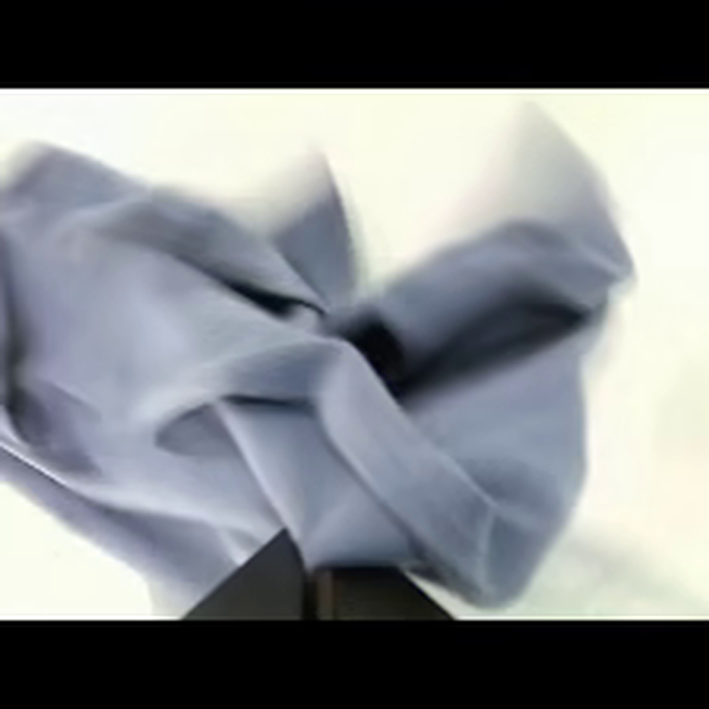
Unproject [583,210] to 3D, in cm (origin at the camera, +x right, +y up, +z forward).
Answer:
(10.4, 6.9, 27.3)

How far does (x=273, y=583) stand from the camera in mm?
146

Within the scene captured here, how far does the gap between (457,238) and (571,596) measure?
6.03 inches

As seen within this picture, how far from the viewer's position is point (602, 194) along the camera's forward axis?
269 mm

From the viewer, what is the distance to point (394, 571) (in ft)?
0.51

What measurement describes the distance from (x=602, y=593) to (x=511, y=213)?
154 millimetres

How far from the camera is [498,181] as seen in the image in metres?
0.29

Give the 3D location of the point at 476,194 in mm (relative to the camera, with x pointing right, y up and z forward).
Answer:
(69, 82, 297)

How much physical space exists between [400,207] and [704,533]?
176mm

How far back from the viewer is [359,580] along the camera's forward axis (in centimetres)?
14.8

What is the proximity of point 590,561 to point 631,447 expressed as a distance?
0.05 meters

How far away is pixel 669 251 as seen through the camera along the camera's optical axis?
10.18 inches

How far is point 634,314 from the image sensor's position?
10.59 inches

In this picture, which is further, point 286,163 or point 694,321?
point 286,163

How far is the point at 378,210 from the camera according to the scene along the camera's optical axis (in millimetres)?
327

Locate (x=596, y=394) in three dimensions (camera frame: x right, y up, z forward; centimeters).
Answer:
(11.2, 0.0, 28.1)

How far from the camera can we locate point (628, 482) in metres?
0.28

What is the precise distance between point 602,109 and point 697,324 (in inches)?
3.36

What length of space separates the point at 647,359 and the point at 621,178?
0.07m
